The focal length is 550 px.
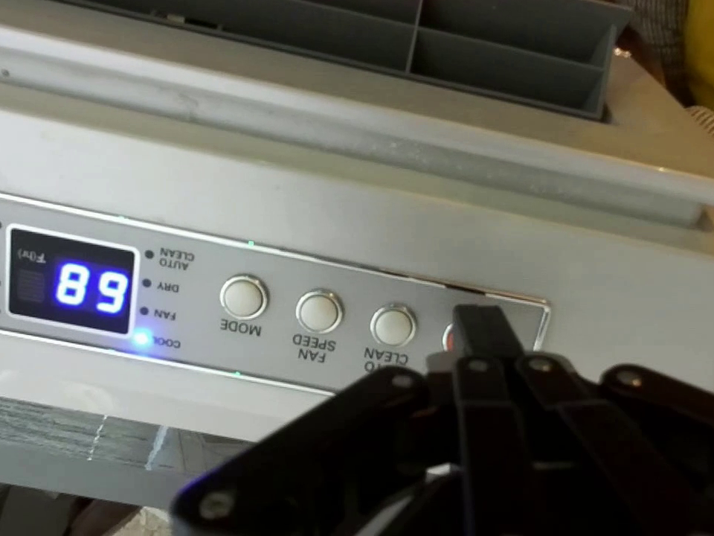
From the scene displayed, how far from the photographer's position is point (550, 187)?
18.3 cm

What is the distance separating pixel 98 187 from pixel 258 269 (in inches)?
2.19

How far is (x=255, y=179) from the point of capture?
0.175 metres

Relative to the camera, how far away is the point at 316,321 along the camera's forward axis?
18.5 cm

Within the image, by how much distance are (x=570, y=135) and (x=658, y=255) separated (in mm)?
50

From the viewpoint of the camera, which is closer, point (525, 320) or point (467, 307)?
point (467, 307)

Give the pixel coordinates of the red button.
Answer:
[448, 338]

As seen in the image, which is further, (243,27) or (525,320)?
(243,27)

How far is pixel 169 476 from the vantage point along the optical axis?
26.9cm

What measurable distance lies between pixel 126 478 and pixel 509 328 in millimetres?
221

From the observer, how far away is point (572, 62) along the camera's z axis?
0.215 meters

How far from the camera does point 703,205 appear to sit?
0.187 meters

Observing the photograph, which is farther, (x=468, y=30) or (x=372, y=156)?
(x=468, y=30)

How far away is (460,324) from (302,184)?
0.219ft

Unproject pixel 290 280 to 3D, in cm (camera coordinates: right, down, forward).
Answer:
(-2.2, 0.4, 18.3)

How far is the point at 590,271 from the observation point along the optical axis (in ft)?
0.585

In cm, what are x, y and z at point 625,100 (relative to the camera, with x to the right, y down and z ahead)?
(11.6, -7.3, 23.1)

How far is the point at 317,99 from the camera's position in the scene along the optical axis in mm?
175

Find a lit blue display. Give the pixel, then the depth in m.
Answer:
(74, 282), 0.186 m
